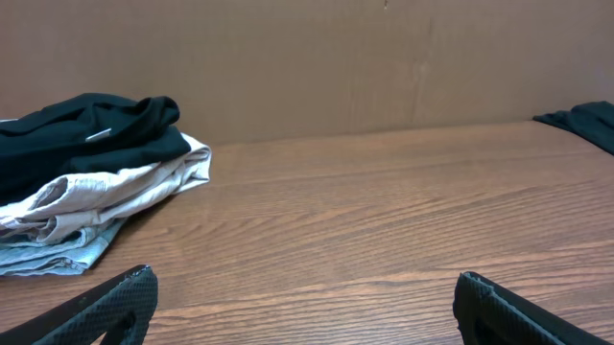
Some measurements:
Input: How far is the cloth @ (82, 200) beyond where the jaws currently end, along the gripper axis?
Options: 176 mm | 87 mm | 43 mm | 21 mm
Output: 176 mm
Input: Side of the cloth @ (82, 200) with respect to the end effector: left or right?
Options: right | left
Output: left
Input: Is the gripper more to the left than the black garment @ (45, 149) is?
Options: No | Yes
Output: No
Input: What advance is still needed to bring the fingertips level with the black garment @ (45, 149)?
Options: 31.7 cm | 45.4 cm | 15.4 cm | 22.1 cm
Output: 22.1 cm
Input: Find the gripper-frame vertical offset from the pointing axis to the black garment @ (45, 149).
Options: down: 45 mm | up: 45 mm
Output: down: 45 mm
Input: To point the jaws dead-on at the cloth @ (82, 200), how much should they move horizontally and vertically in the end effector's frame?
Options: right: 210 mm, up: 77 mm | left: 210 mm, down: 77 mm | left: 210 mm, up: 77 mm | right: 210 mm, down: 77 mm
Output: left: 210 mm, down: 77 mm
